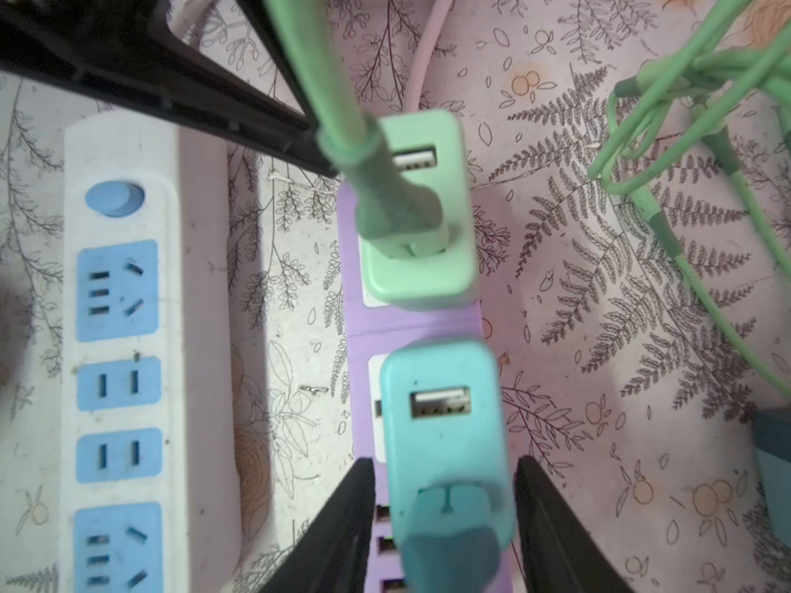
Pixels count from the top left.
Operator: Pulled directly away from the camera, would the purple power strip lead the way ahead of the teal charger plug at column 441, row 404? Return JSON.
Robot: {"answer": "yes"}
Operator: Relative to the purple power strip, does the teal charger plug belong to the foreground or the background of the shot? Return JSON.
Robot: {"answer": "the foreground"}
